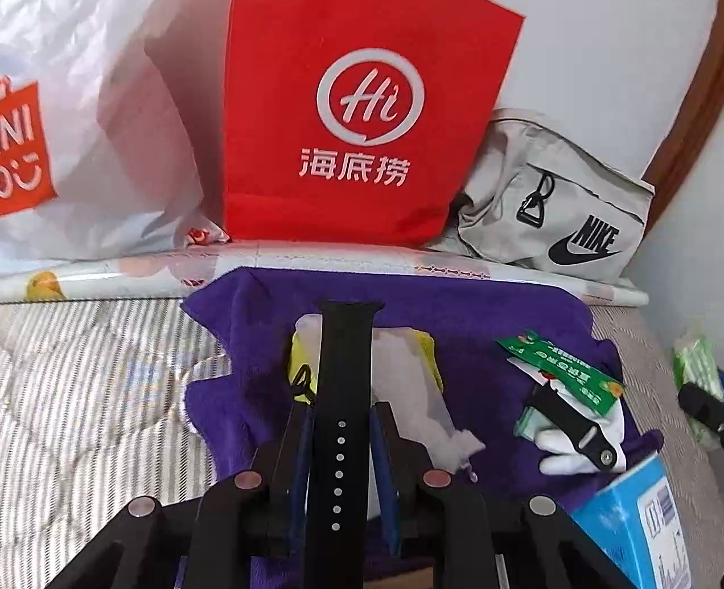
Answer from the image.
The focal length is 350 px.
Input: If you stretched a string from the point at <316, 318> straight to the point at <353, 512>, how long would it be?
Output: 0.121m
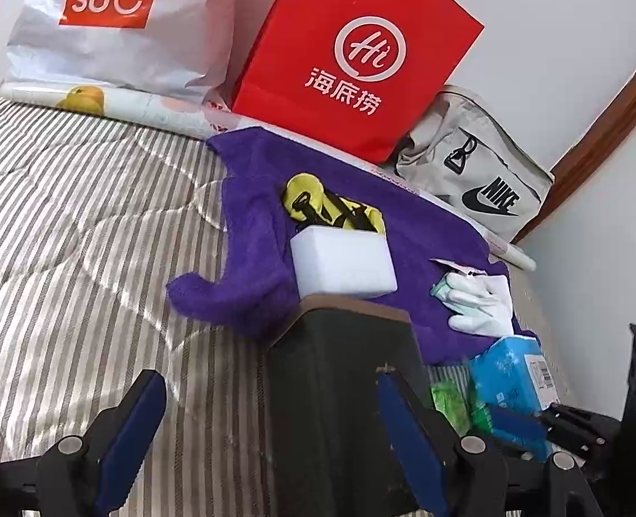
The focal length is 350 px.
Input: If you stretched a string from the point at <462, 178> straight to the point at <530, 115>, how long would it be?
Output: 0.292m
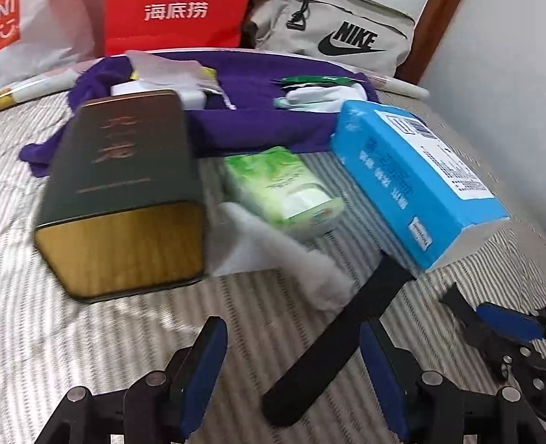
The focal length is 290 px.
Input: If you stretched a string from the point at <143, 168> straight to the point at <73, 339>, how long would it be?
Output: 0.096m
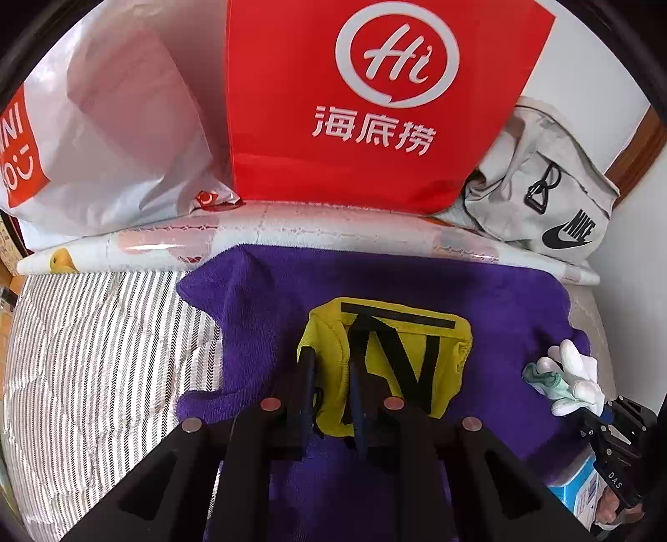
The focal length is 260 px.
Input: If you stretched a string from the point at <349, 350> straight to the point at <283, 159>, how long would it be?
Output: 0.161m
